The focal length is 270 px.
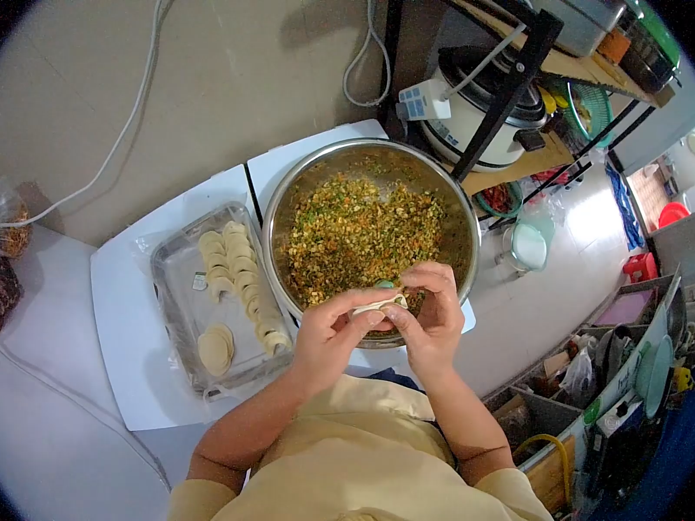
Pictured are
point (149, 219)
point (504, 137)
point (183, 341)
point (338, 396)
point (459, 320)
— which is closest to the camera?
point (459, 320)

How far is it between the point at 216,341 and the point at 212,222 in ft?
0.806

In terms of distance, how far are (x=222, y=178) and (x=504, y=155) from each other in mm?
634

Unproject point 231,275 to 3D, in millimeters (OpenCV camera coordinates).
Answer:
(-229, 29, 496)

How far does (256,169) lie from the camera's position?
55.8 cm

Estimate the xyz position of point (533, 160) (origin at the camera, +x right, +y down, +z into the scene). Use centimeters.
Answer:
(50.4, -27.4, 55.6)

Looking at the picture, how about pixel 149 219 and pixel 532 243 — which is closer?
pixel 149 219

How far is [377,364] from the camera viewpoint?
47.5cm

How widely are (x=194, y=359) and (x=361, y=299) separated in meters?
0.415

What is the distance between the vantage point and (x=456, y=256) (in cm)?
44.9

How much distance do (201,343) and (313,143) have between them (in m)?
0.495

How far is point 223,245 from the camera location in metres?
0.513

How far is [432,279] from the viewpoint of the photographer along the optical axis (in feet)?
0.766

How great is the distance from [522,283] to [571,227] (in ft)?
2.959

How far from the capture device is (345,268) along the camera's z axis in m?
0.483

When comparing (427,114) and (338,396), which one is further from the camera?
(427,114)

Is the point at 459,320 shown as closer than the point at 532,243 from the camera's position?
Yes

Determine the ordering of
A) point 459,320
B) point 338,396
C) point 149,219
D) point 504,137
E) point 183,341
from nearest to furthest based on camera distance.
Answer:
point 459,320
point 338,396
point 504,137
point 183,341
point 149,219

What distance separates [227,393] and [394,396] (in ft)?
0.983

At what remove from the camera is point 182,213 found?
1.706ft

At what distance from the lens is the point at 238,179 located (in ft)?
1.857

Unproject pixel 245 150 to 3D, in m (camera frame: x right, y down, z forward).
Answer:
(-0.243, -0.266, 0.570)

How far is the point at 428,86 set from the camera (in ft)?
1.189
